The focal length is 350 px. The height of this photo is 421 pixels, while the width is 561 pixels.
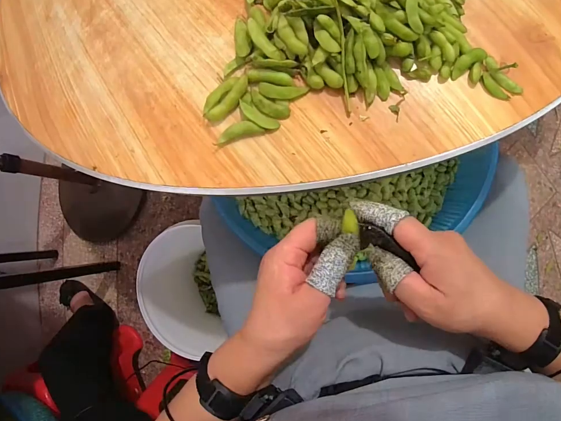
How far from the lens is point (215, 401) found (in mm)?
267

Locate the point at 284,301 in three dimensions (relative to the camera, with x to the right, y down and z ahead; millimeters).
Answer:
(2, 65, 245)

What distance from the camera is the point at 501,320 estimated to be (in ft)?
0.69

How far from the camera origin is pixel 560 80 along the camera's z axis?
0.26 m

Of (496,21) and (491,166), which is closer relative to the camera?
(496,21)

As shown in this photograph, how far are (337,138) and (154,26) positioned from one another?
0.25 m

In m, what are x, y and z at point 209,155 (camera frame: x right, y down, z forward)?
(-0.066, -0.051, 0.318)

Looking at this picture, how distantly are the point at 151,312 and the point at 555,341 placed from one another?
781 millimetres

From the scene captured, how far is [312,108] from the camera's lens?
11.97 inches

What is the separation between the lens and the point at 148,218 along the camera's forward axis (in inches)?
45.30

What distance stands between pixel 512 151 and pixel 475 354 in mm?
948

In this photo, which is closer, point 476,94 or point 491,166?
point 476,94

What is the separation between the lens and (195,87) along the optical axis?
1.071 ft

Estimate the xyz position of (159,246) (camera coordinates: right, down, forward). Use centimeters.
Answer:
(-27.6, 7.9, 76.4)

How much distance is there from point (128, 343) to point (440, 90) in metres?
1.20

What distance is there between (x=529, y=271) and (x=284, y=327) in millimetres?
1070

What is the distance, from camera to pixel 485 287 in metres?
0.21

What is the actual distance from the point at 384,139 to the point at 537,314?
19.9 cm

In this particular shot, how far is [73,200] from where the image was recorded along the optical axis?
1.18 metres

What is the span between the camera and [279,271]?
254mm
